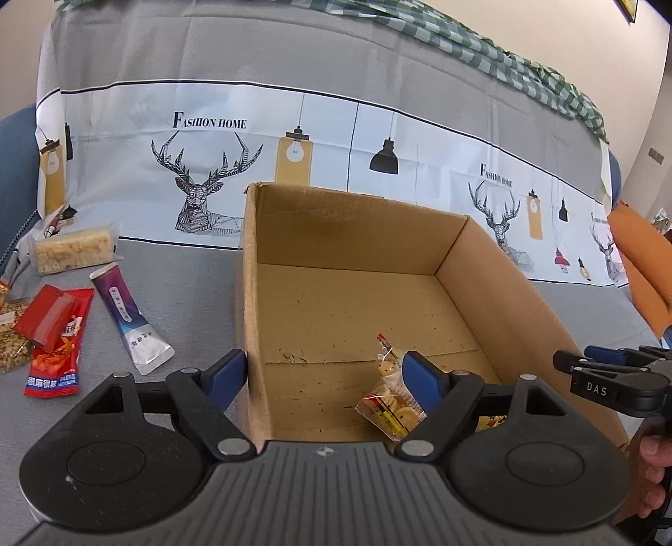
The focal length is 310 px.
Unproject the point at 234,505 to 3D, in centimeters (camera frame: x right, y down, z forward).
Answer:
(-1.7, 4.0, 4.4)

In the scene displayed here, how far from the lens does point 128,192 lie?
417 mm

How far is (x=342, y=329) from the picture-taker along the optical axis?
32.1 cm

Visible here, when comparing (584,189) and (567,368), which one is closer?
(567,368)

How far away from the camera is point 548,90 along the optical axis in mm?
605

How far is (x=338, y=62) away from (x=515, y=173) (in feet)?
1.636

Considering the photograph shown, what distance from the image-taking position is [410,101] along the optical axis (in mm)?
521

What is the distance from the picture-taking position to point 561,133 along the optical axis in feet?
2.203

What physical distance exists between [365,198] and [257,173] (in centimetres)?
25.1

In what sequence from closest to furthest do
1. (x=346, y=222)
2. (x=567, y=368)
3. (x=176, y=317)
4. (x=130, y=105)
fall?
(x=567, y=368), (x=176, y=317), (x=346, y=222), (x=130, y=105)

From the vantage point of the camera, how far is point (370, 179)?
553 mm

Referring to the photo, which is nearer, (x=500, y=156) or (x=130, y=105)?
(x=130, y=105)

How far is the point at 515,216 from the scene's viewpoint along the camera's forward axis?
654 millimetres

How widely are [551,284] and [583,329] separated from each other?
0.488 ft

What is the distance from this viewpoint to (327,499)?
46 mm

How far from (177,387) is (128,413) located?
19 millimetres

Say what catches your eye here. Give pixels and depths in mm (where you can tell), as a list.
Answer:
- pale rice-crisp bar [74,249]: 283 mm
- red snack packet [60,350]
- grey cloth [189,285]: 341 mm
- purple-and-silver pouch [130,324]: 268 mm
- cardboard box [251,302]

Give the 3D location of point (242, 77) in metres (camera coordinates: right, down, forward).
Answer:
(-0.143, -0.341, 0.429)
